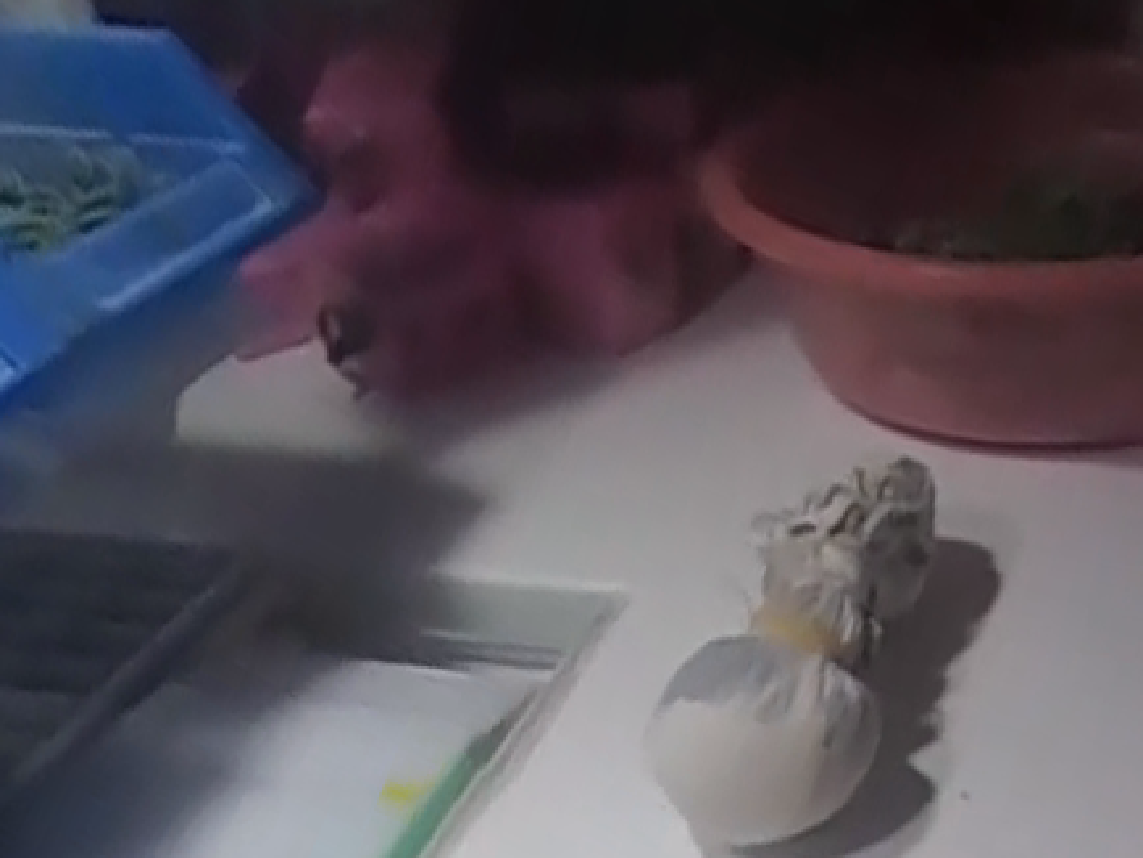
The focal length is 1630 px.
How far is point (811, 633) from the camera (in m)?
0.464
